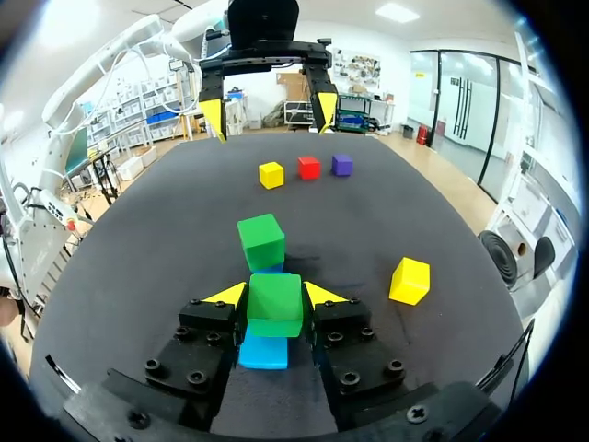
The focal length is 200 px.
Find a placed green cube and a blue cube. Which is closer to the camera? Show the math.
Placed green cube: at (260, 241), depth ~ 13.7 cm
Blue cube: at (265, 351), depth ~ 9.8 cm
Depths: 9.8 < 13.7
Closer to the camera: blue cube
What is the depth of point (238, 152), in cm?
44.9
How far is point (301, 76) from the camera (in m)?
3.166
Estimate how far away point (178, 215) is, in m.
0.257
